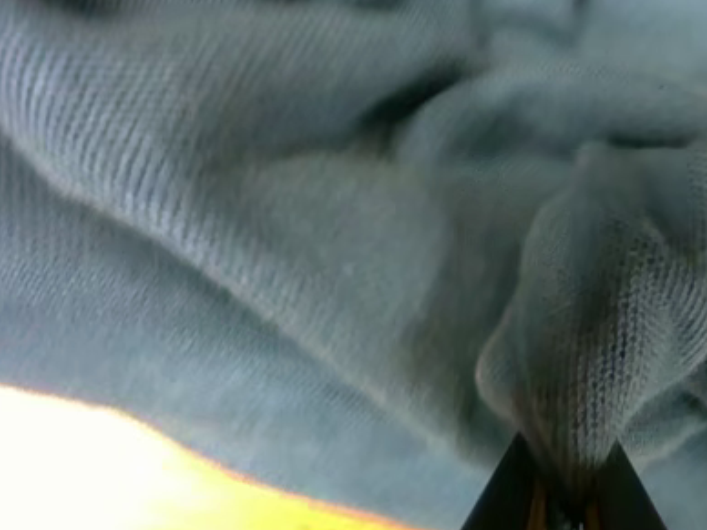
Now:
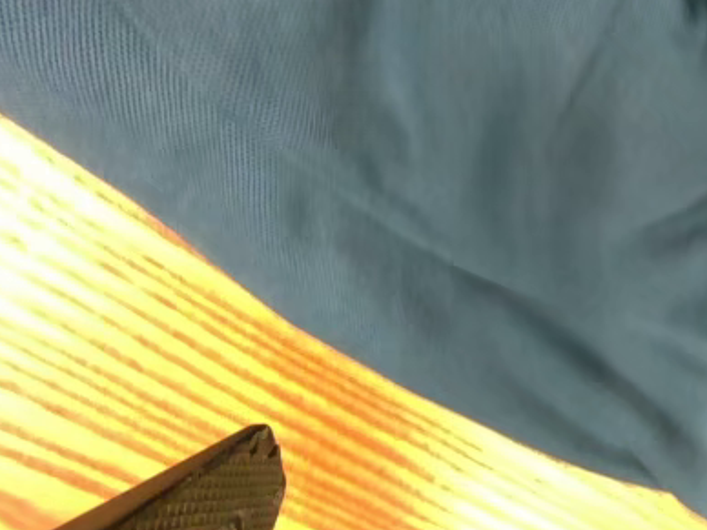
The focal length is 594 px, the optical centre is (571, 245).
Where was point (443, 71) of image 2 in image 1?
out of view
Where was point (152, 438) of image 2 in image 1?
out of view
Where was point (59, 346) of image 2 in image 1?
out of view
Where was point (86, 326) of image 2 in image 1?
out of view
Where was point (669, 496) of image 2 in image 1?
out of view
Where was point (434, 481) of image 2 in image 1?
out of view
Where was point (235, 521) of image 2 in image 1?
on the gripper
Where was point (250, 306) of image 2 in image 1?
out of view
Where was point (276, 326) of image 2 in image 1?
out of view
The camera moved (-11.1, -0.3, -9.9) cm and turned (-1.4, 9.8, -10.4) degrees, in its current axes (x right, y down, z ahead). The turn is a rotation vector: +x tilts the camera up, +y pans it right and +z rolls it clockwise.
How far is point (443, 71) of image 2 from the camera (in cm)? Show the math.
Match in image 1: out of view, so can't triangulate
Estimated depth ≈ 17.8 cm
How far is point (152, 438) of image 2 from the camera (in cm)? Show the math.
Match in image 1: out of view, so can't triangulate
Estimated depth ≈ 18.4 cm
